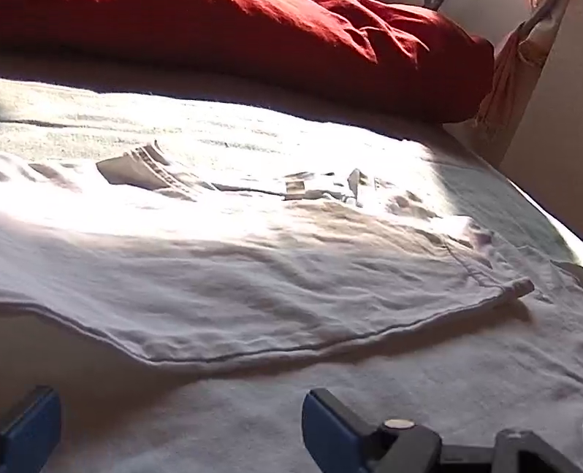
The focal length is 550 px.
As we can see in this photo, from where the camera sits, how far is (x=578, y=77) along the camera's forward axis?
163.4 cm

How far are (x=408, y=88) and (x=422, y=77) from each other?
1.54 inches

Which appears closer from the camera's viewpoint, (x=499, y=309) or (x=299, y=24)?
(x=499, y=309)

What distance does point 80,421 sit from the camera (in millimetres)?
162

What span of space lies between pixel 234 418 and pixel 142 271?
9.0 centimetres

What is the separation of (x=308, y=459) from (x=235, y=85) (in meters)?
0.525

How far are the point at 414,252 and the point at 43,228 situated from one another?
24.4 centimetres

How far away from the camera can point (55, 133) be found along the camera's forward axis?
0.364m

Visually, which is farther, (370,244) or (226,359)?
(370,244)

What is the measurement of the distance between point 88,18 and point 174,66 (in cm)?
12.2

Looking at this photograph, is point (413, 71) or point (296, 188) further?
point (413, 71)

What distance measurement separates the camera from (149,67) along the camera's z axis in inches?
23.54

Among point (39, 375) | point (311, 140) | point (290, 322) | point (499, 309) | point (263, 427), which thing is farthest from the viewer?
point (311, 140)

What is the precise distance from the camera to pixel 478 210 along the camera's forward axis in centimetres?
57.7

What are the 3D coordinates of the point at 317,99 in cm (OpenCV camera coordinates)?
(3.9, -18.7, 73.1)

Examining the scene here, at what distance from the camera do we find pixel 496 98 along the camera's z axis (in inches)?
78.61

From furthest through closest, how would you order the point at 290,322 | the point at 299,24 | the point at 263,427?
the point at 299,24 → the point at 290,322 → the point at 263,427

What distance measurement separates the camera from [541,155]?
177.1 cm

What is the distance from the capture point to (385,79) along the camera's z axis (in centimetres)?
78.6

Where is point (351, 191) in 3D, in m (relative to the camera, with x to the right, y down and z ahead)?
(0.048, -0.036, 0.430)

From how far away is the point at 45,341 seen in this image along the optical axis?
0.159 metres

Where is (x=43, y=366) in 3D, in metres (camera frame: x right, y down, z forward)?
(-0.079, 0.042, 0.160)

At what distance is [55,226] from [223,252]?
89 millimetres
